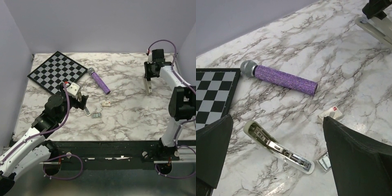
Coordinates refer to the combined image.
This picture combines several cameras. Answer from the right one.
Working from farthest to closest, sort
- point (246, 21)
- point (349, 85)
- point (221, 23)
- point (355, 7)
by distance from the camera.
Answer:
1. point (355, 7)
2. point (246, 21)
3. point (221, 23)
4. point (349, 85)

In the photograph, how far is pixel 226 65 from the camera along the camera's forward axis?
1.774 ft

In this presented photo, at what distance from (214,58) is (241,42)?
0.394ft

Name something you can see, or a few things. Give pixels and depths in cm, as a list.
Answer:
- staples [324, 161]: 34.9 cm

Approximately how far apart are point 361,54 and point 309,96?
0.228 meters

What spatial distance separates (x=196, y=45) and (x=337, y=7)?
58.3 cm

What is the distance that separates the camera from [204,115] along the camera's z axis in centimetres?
41.4

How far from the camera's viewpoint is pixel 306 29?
614 millimetres

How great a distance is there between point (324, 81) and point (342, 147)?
0.385 metres

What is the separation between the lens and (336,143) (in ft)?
0.375

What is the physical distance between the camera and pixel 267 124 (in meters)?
0.411

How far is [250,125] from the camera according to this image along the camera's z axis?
294 mm

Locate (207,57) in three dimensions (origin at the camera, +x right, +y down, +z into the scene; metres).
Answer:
(-0.323, -0.153, 0.573)

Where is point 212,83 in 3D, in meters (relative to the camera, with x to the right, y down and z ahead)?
(-0.248, -0.043, 0.471)

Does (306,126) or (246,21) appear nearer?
(306,126)

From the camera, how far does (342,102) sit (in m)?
0.433

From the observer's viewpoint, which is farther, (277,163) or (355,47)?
(355,47)

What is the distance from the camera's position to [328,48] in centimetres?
55.0
